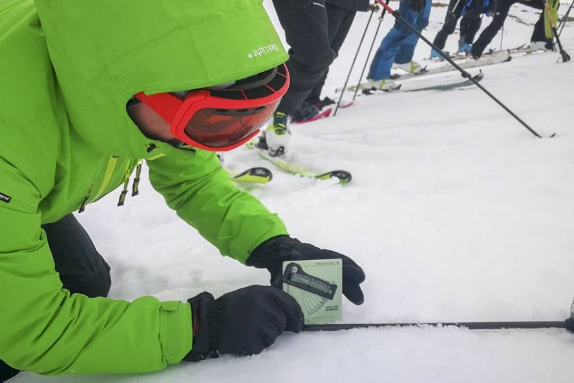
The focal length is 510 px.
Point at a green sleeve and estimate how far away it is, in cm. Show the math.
Pixel: (213, 201)
Endpoints: (159, 158), (262, 241)
Size in the image = sqrt((262 - 159)^2 + (241 - 158)^2) = 132 px
Physical size: about 31.2 cm
Distance = focal length * physical size / size in the image = 510 * 31.2 / 132 = 120.5 cm
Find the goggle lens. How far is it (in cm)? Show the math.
Pixel: (227, 125)
Endpoints: (185, 134), (277, 107)
Size in the image = sqrt((277 - 185)^2 + (134 - 107)^2) = 96 px
Physical size: about 16.2 cm
Distance = focal length * physical size / size in the image = 510 * 16.2 / 96 = 86.1 cm
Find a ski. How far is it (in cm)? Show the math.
Pixel: (450, 68)
Endpoints: (334, 91), (511, 57)
Size in the image = sqrt((511 - 334)^2 + (91 - 57)^2) = 180 px
Physical size: about 129.6 cm
Distance = focal length * physical size / size in the image = 510 * 129.6 / 180 = 367.2 cm
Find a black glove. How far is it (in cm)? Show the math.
Pixel: (304, 251)
Endpoints: (255, 248), (363, 279)
Size in the image = sqrt((363 - 255)^2 + (279 - 248)^2) = 112 px
Physical size: about 24.9 cm
Distance = focal length * physical size / size in the image = 510 * 24.9 / 112 = 113.4 cm
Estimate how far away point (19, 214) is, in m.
0.81
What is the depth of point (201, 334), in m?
0.92
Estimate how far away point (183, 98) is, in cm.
81.5
